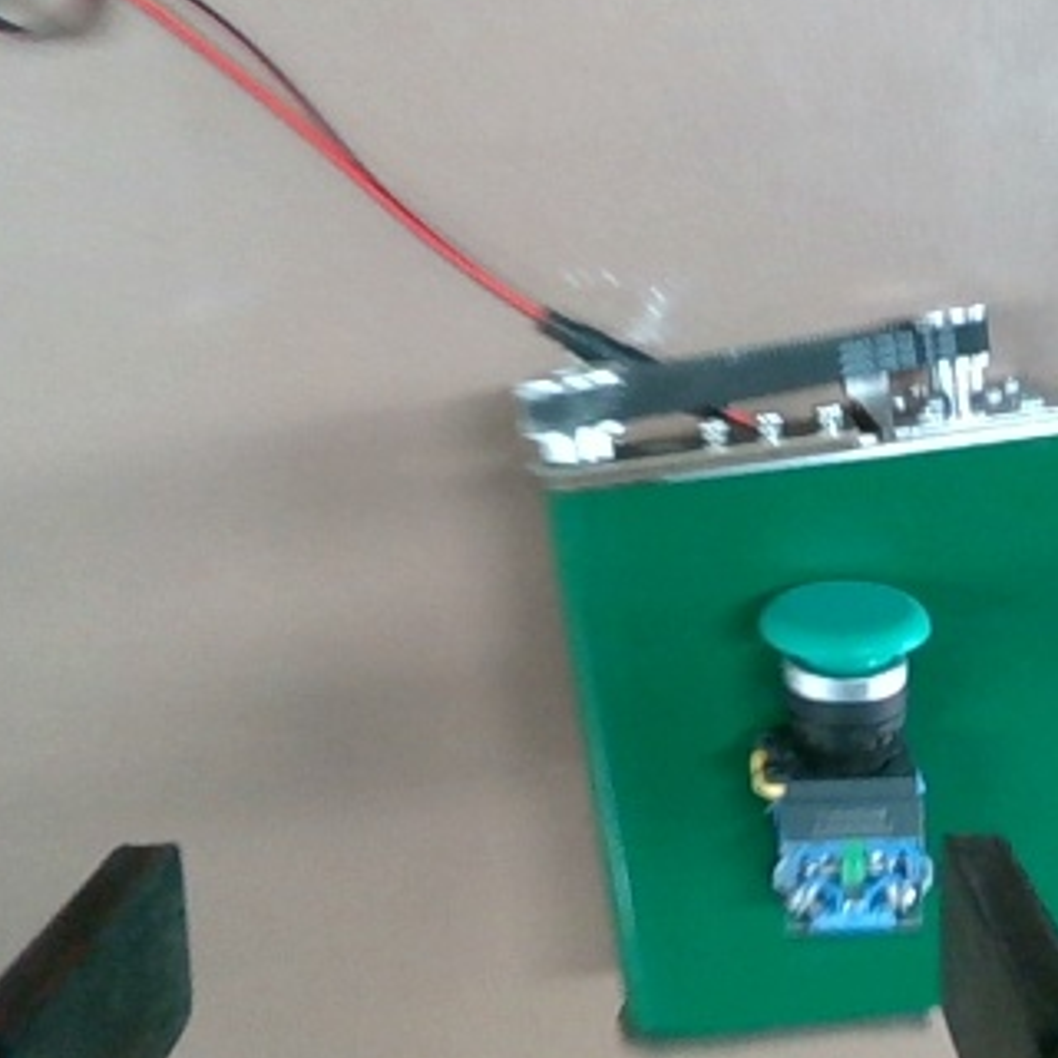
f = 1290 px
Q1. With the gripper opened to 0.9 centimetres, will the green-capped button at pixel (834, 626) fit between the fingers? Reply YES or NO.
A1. NO

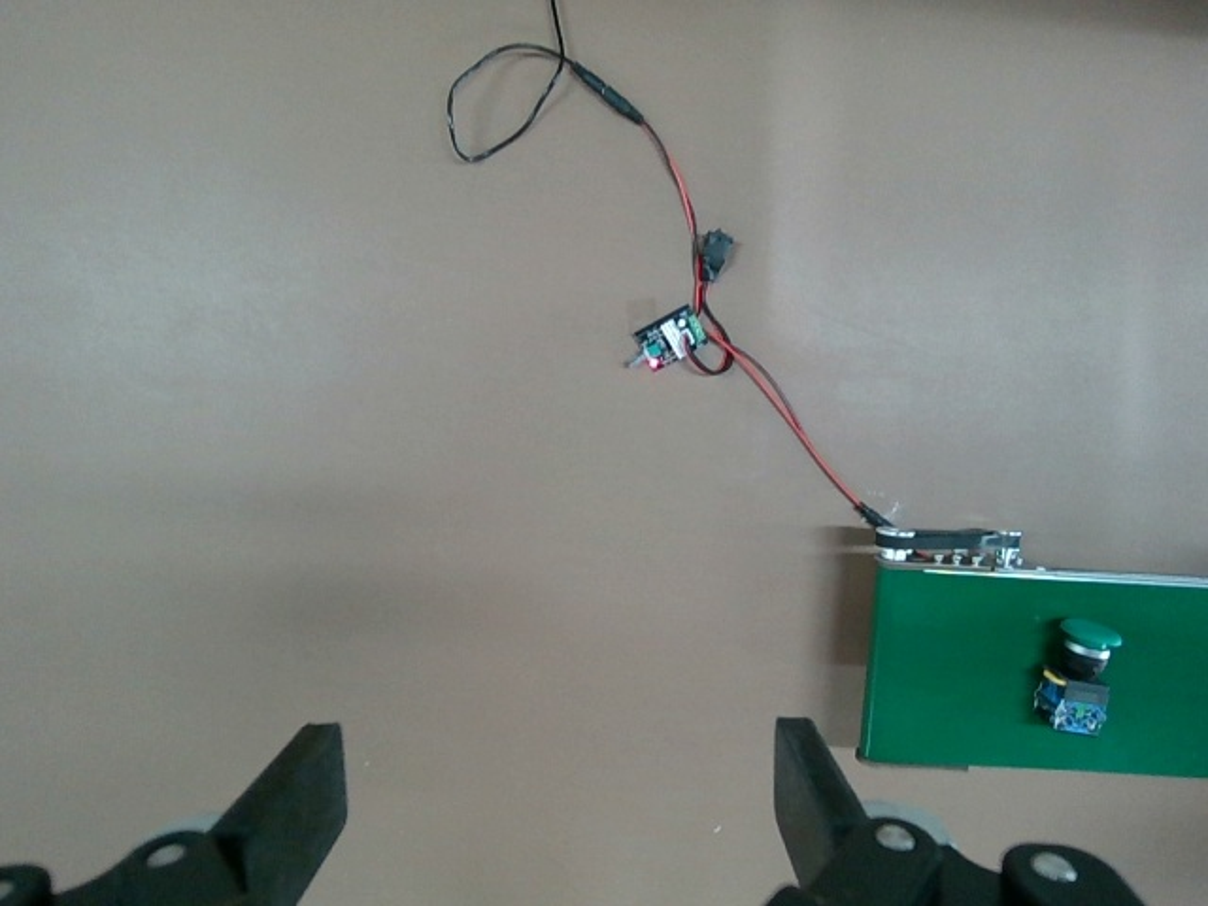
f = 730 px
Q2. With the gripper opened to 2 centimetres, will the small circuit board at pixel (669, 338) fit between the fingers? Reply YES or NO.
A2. NO

